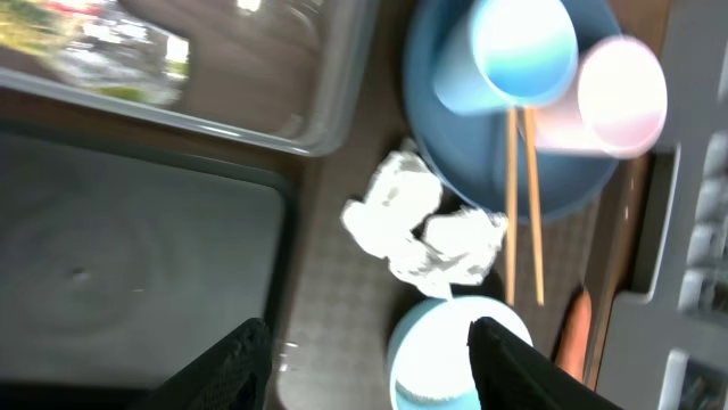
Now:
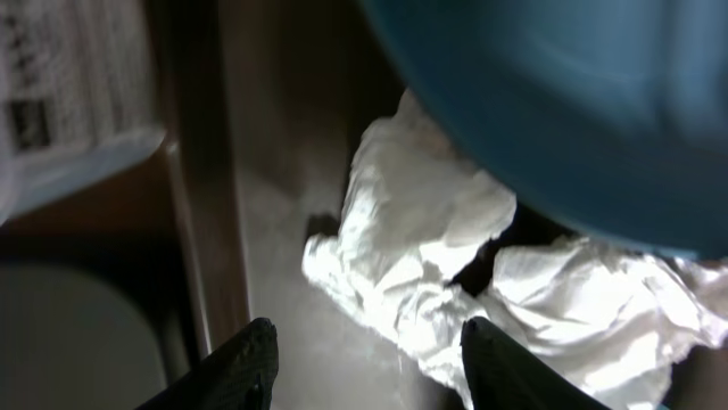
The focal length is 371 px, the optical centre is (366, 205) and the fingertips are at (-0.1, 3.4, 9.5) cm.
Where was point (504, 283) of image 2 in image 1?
[431, 232]
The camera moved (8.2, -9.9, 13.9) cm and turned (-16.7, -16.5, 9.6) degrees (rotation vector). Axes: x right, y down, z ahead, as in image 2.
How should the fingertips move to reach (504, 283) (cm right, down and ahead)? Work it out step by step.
Match in image 1: (431, 232)
Lens distortion: small
With the camera's turn undone = (431, 232) rotated by (16.7, 16.5, -9.6) degrees = (549, 97)
Disparity in y = 97 - 283 = -186 px
Pixels from centre = 97 - 205 = -108 px
Depth = (focal length * move down - pixels from centre * move ahead) / disparity = (371 * (-9.9) - (-108) * 13.9) / (-186) = (-3672.9 - (-1501.2)) / (-186) = -2171.7 / (-186) = 11.7 cm
Right of the camera = (x - centre x) * depth / focal length = (504 - 366) * 11.7 / 371 = 4.4 cm
Down from the camera = (y - centre y) * depth / focal length = (283 - 205) * 11.7 / 371 = 2.5 cm
From the fingertips = (right, down, depth) - fingertips = (4.4, 2.5, 11.7) - (-0.1, 3.4, 9.5) = (4.5, -0.9, 2.2) cm
Is that point where the fingertips would close? no
